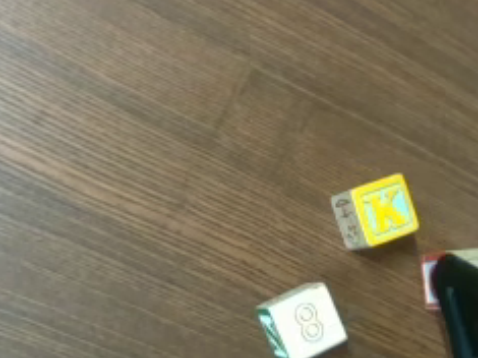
- To make space for a caption beside the yellow cube at pixel (377, 216), away from the pale cube at pixel (300, 318), should the image be padded on the right or left edge?
= right
- Which of the pale cube at pixel (300, 318) or the yellow cube at pixel (377, 216) survives longer if the picture is cropped upward from its bottom?
= the yellow cube
